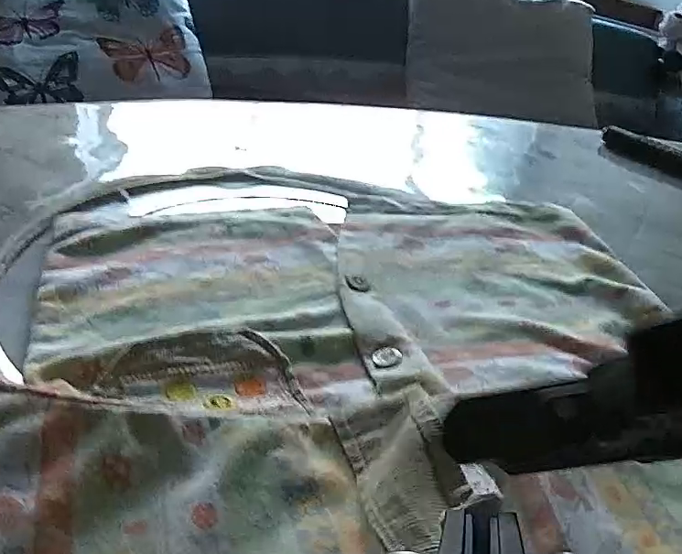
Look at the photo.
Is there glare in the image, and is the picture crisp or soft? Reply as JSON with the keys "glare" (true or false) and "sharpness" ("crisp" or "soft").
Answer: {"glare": true, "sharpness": "soft"}
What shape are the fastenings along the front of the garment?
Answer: They are round.
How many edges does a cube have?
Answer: Twelve edges
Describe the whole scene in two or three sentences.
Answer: A patterned garment in soft greens, reds and yellows lies on a shiny tabletop, with a black gripper reaching in from the lower right. Behind the table there is dark seating with cushions. Bright light reflects off the tabletop.
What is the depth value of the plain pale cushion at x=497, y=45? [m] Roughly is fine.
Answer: Depth: 1.9 meters.
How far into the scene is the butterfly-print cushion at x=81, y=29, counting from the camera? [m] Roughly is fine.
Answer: Maybe 1.5 meters.
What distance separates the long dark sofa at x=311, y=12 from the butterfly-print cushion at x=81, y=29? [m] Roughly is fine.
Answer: About 0.7 meters apart.
